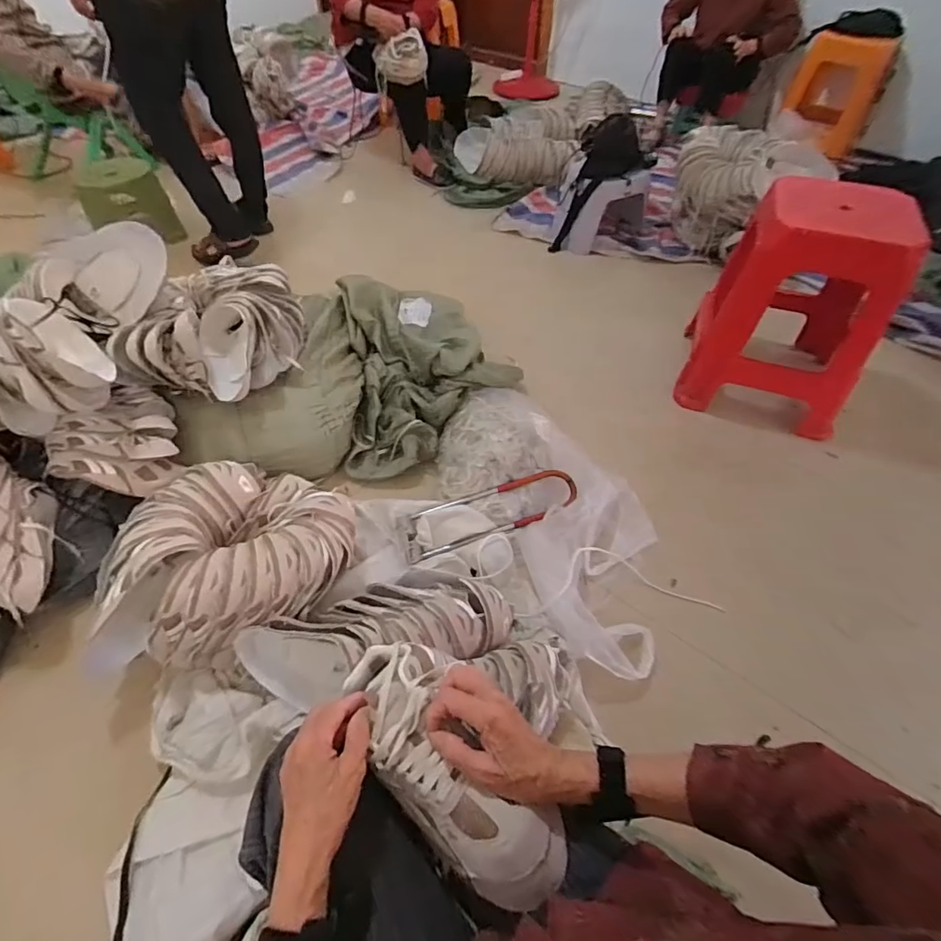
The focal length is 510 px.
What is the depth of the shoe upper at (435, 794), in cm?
48.8
